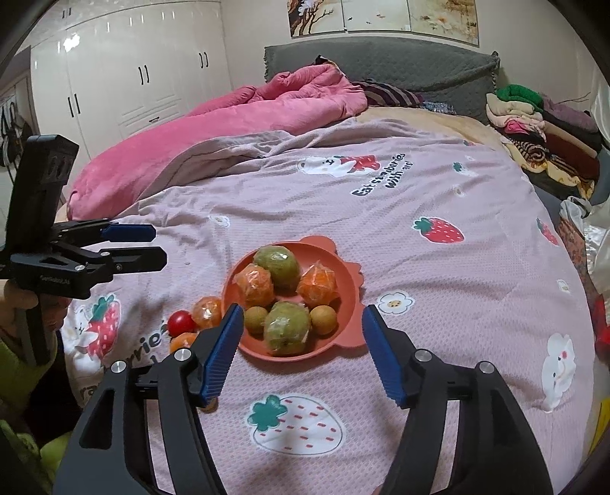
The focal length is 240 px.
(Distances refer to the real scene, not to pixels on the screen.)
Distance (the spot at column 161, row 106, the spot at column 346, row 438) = 277.7 cm
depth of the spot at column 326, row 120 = 76.6 cm
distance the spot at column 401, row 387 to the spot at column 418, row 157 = 56.9 cm
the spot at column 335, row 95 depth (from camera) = 117.5 cm
